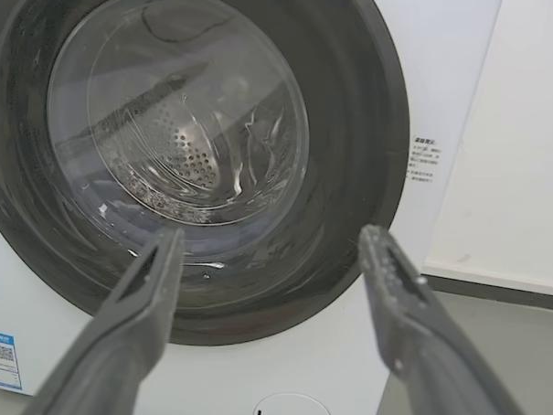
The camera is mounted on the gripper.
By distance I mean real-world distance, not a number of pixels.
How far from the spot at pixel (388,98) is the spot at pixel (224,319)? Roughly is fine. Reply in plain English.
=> Just about 32 cm.
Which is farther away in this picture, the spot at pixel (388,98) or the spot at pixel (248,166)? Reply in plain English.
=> Looks like the spot at pixel (248,166).
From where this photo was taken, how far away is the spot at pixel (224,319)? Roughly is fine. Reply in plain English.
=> Maybe 54 cm.
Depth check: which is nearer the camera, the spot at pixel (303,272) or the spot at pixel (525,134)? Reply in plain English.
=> I'd say the spot at pixel (303,272).
